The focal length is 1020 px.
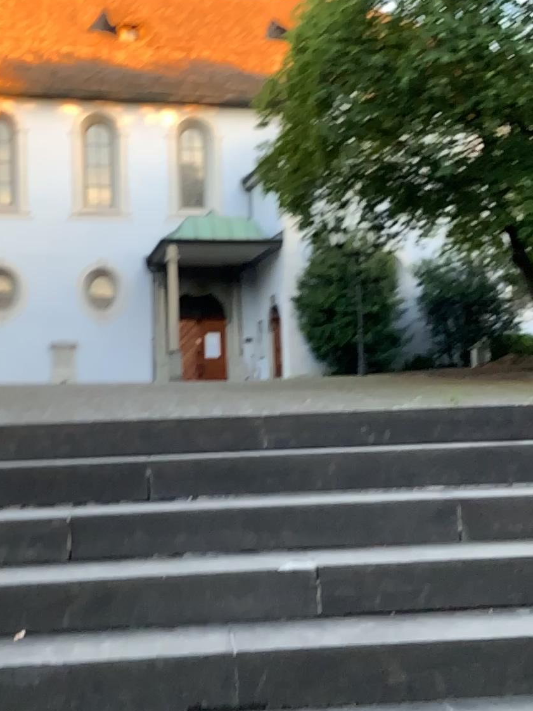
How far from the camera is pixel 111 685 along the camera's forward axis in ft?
8.47

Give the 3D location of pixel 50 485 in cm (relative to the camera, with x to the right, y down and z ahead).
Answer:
(-75, 45, 354)

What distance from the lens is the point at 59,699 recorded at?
99.9 inches

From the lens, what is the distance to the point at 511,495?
342 centimetres

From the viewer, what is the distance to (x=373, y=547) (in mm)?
3192

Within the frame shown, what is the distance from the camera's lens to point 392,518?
3341 mm

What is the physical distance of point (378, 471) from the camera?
364 cm

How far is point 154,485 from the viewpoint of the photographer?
11.7 ft

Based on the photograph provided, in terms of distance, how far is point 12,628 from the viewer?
9.19 ft

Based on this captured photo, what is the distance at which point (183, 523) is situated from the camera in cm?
333
